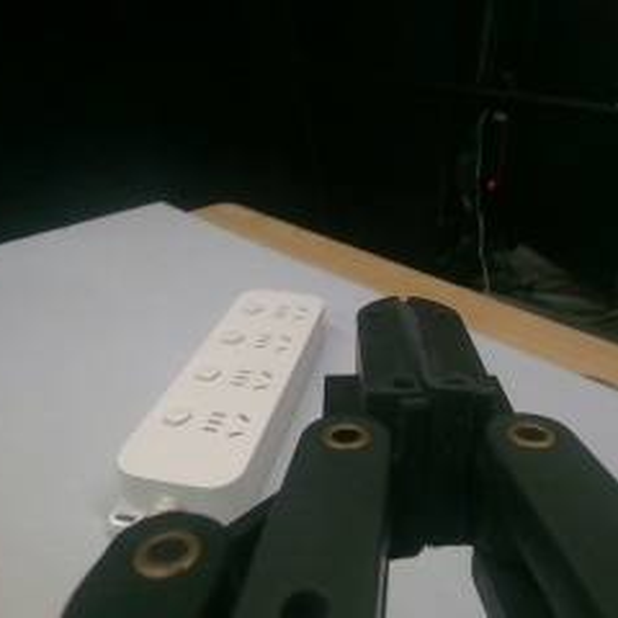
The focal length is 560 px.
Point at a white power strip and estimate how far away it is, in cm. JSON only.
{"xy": [199, 449], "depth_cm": 29.2}
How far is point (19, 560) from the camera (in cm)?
26.4
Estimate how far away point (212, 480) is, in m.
0.273
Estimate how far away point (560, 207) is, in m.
2.011
